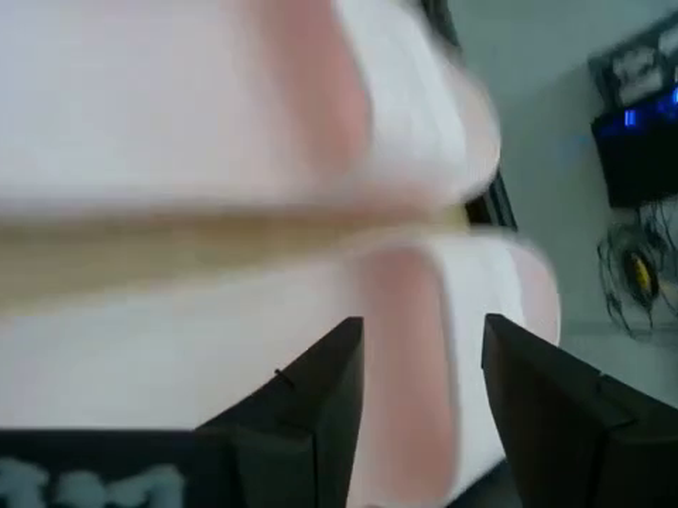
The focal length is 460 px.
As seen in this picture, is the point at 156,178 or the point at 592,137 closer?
the point at 156,178

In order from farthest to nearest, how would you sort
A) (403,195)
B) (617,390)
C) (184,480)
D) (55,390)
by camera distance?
(403,195) → (55,390) → (617,390) → (184,480)

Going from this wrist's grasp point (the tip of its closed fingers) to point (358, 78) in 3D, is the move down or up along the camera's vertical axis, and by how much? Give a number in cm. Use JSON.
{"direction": "up", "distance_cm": 8.2}

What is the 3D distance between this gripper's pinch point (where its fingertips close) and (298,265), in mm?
71

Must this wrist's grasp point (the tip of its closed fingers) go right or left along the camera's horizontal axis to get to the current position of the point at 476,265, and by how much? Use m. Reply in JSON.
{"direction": "right", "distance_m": 0.035}

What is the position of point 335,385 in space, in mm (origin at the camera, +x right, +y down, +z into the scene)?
(0, 20, 71)

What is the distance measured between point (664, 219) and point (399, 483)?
253.7 cm

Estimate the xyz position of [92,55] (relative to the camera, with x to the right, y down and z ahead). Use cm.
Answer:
(-7.4, -6.0, 14.4)

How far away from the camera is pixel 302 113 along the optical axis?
0.568ft

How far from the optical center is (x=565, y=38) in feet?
7.192

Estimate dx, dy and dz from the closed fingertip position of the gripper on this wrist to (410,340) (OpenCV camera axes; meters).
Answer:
(0.005, 0.011, 0.049)

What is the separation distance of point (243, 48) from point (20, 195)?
0.296 ft

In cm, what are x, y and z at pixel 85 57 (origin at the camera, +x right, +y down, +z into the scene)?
(-7.5, -5.9, 14.3)

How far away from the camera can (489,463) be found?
16.2cm

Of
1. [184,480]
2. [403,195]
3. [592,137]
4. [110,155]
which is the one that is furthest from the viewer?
[592,137]

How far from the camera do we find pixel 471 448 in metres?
0.151

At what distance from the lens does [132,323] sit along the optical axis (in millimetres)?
135

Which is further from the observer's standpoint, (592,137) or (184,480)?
(592,137)

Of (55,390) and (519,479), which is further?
(55,390)

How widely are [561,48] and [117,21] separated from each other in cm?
249.4

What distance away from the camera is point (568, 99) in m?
2.077

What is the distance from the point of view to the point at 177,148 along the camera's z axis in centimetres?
15.4

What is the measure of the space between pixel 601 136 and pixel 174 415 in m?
2.455

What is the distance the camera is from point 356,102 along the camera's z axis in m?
0.163

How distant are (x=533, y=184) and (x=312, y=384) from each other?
74.60 inches

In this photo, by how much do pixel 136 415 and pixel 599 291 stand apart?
6.776 feet

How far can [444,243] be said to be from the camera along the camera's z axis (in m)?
0.165
